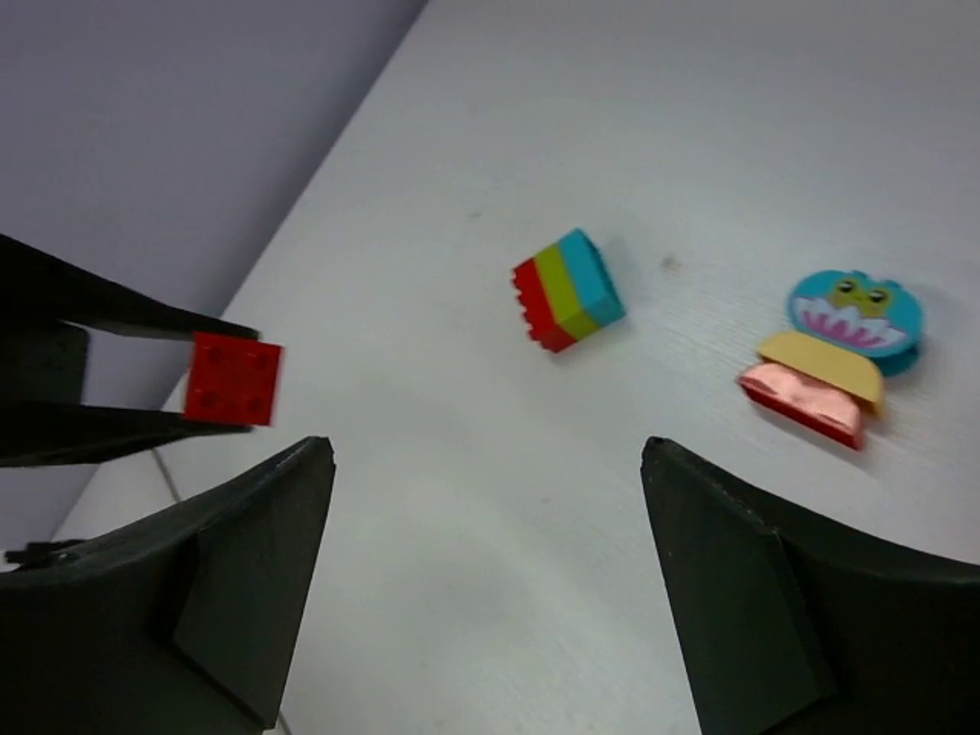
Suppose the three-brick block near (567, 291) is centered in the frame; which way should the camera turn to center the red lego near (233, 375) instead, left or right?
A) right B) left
B
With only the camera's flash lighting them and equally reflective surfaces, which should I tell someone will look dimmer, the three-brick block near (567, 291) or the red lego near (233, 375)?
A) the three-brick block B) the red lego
A
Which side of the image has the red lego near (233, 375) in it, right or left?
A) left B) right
A
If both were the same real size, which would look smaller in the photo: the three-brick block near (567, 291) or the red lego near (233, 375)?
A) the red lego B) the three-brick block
B
